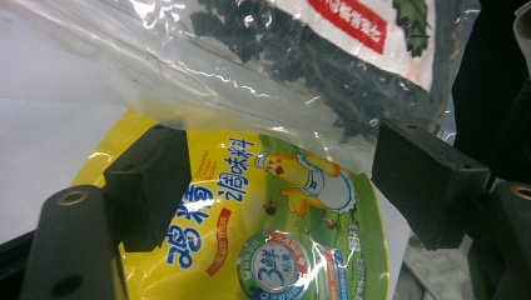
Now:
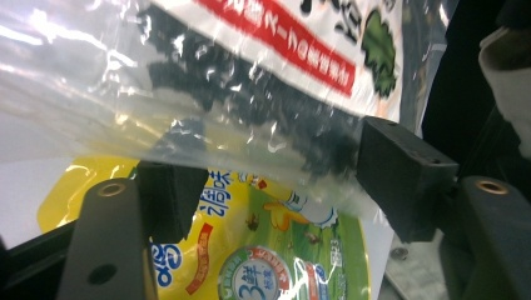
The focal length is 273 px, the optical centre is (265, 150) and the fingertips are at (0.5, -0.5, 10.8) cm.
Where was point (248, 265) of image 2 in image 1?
[267, 249]
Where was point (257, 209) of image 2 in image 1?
[274, 194]
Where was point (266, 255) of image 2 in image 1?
[284, 239]
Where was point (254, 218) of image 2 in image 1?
[272, 203]
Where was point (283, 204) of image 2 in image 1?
[301, 189]
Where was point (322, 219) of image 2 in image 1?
[340, 204]
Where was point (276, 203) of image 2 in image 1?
[293, 188]
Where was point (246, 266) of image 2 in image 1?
[264, 250]
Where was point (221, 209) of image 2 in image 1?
[238, 194]
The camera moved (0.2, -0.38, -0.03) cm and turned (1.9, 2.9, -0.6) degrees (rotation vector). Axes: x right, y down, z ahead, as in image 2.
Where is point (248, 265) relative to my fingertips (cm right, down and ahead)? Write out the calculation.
Match in image 1: (267, 249)
Lens distortion: small
Corrected for the turn = (267, 249) rotated by (-1.9, -2.9, 0.6) degrees = (252, 259)
Disparity in y = 259 - 265 = -6 px, too small to triangulate
Estimated depth ≈ 15.7 cm
Right of the camera = (x - centre x) × depth / focal length = (248 - 265) × 15.7 / 273 = -1.0 cm
Down from the camera = (y - centre y) × depth / focal length = (265 - 150) × 15.7 / 273 = 6.6 cm
Offset = (right, down, depth) - fingertips = (-1.0, 6.6, 15.7) - (0.5, -0.5, 10.8) = (-1.5, 7.1, 4.9) cm
Between the fingers? no
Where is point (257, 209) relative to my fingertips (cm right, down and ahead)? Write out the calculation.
Match in image 1: (274, 194)
Lens distortion: small
Corrected for the turn = (274, 194) rotated by (-1.9, -2.9, 0.6) degrees = (260, 203)
Disparity in y = 203 - 209 = -6 px, too small to triangulate
Estimated depth ≈ 18.0 cm
Right of the camera = (x - centre x) × depth / focal length = (257 - 265) × 18.0 / 273 = -0.5 cm
Down from the camera = (y - centre y) × depth / focal length = (209 - 150) × 18.0 / 273 = 3.9 cm
Offset = (right, down, depth) - fingertips = (-0.5, 3.9, 18.0) - (0.5, -0.5, 10.8) = (-1.0, 4.4, 7.2) cm
Between the fingers? no
